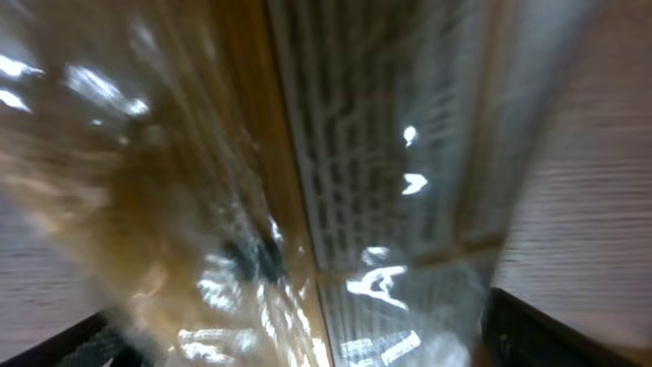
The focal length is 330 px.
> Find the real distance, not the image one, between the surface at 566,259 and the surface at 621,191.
about 2.7 centimeters
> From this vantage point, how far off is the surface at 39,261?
about 8.8 centimeters
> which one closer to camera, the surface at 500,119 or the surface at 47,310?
the surface at 500,119
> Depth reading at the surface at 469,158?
about 7.6 centimeters
